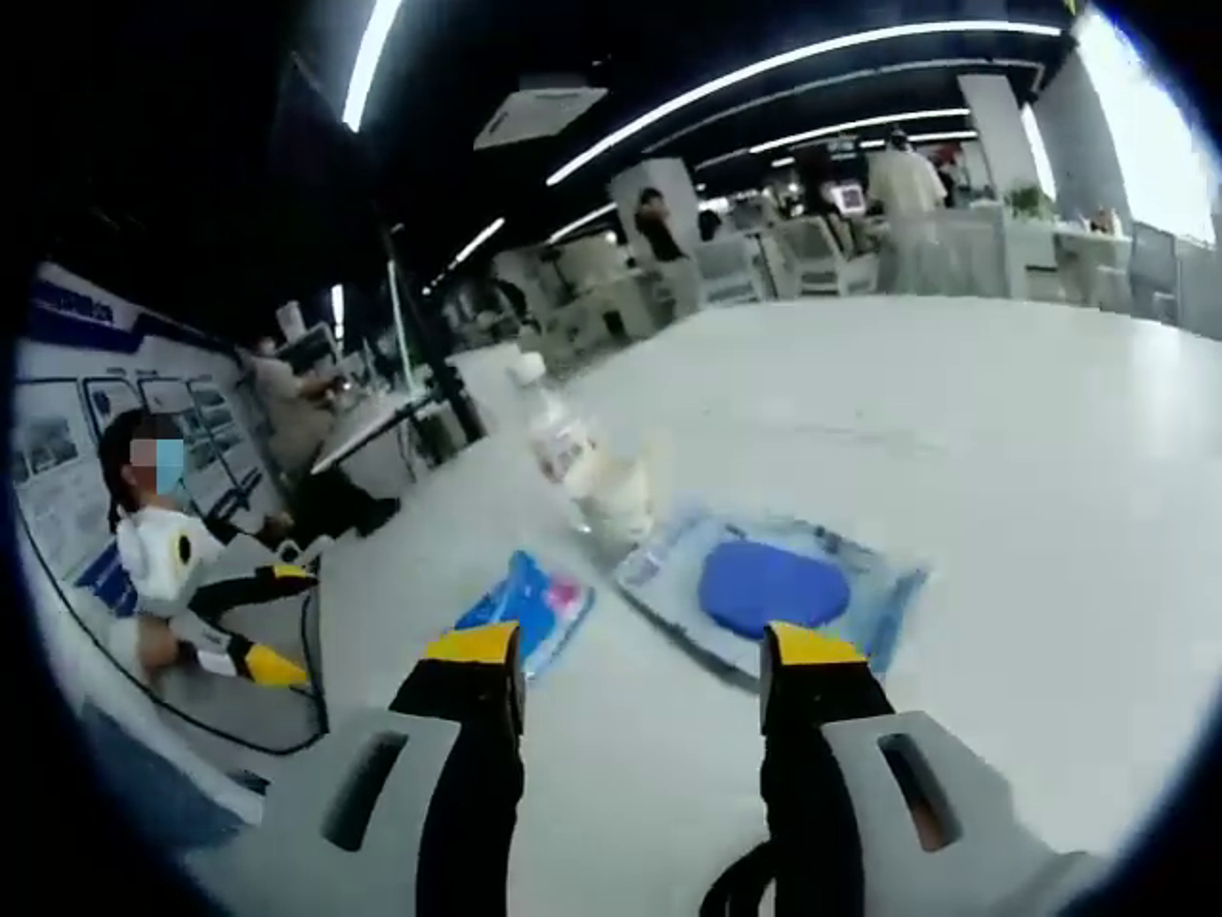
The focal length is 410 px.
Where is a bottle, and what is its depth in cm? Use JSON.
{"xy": [558, 430], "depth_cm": 34.5}
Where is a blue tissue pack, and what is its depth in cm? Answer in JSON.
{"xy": [548, 602], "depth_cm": 31.0}
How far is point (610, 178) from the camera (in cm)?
472.9
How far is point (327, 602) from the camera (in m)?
0.422
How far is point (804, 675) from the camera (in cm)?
7.5
